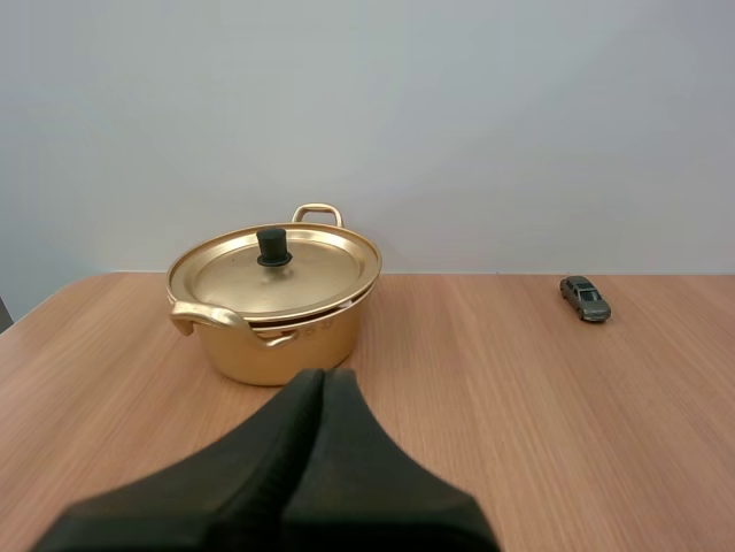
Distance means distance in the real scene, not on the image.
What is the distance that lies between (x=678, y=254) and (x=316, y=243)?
39.9cm

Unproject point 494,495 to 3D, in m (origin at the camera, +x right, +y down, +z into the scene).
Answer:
(0.068, 0.126, 0.255)

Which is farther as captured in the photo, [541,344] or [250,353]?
[541,344]

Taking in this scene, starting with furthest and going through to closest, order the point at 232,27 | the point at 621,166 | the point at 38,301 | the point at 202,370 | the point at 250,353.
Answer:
the point at 38,301 → the point at 621,166 → the point at 232,27 → the point at 202,370 → the point at 250,353

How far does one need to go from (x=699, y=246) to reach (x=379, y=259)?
37.5cm

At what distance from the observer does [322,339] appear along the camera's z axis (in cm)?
32.4

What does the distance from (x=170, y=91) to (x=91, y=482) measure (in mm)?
340

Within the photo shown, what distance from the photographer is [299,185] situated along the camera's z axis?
0.466 metres

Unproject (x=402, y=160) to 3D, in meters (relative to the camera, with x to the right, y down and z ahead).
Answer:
(0.027, -0.115, 0.450)

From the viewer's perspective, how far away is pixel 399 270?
20.01 inches

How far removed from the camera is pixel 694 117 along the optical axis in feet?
1.388

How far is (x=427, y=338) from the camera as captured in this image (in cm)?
39.4

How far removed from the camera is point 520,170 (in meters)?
0.452

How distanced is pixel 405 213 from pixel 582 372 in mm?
231

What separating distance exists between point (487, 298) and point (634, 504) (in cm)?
23.3

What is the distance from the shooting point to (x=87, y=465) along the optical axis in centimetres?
27.7

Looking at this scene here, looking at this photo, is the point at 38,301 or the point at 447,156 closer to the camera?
the point at 447,156

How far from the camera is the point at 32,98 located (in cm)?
43.0

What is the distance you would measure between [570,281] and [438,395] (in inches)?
8.07

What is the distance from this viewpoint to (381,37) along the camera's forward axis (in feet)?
1.302

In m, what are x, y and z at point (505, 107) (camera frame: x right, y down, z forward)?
(0.124, -0.159, 0.423)

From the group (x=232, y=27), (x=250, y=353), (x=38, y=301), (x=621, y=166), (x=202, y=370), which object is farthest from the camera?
(x=38, y=301)

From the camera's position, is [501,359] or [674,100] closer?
[501,359]
